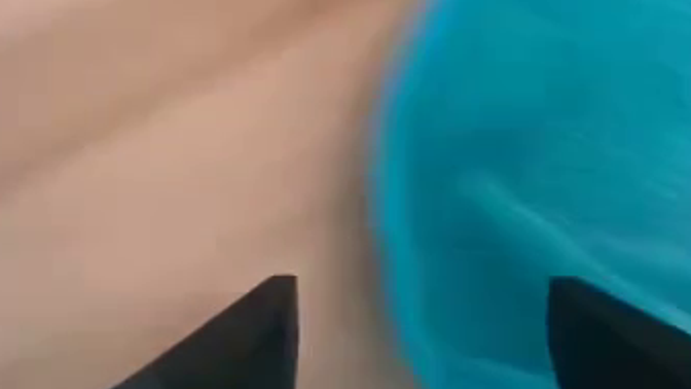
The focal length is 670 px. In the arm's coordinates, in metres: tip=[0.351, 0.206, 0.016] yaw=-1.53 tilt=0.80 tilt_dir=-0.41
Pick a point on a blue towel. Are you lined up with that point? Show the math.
Blue towel: pixel (679, 132)
Spot straight below the gripper: (346, 338)
Offset right in the picture ≈ 0.089 m
Offset up in the picture ≈ 0.056 m
Picture right, in the arm's axes = (cos(yaw), sin(yaw)) = (cos(-1.53), sin(-1.53)) = (0.041, -0.999)
Picture up, in the arm's axes = (-sin(yaw), cos(yaw)) = (0.999, 0.041)
Move = offset right × picture right + offset up × picture up = 0.089 × (0.041, -0.999) + 0.056 × (0.999, 0.041) = (0.060, -0.087) m
New position = tip + move = (0.351, 0.206) + (0.060, -0.087) = (0.411, 0.119) m
Distance to move = √(0.060² + (-0.087)²) = 0.106 m
Lined up (within 0.02 m)? 0.106 ≥ 0.02, so no
